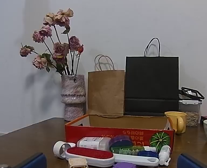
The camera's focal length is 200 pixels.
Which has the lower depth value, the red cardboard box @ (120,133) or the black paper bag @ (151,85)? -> It looks like the red cardboard box is nearer.
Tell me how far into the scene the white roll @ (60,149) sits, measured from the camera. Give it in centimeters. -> About 49.1 cm.
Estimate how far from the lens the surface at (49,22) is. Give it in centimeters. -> I'd estimate 93.4 cm.
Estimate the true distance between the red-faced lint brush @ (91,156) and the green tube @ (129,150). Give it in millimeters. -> 109 mm or so.
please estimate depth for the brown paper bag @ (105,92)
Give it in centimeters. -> I'd say 101.6 cm.
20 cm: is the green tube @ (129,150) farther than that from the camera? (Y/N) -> Y
